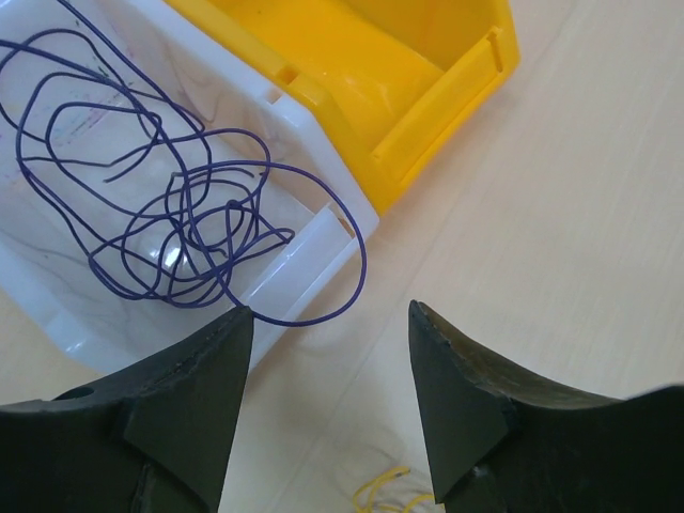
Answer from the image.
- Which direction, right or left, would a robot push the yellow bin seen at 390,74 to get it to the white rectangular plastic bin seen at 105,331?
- left
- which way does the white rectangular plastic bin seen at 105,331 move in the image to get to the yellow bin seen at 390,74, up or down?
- up
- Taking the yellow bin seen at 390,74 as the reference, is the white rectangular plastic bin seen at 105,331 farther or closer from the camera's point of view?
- closer
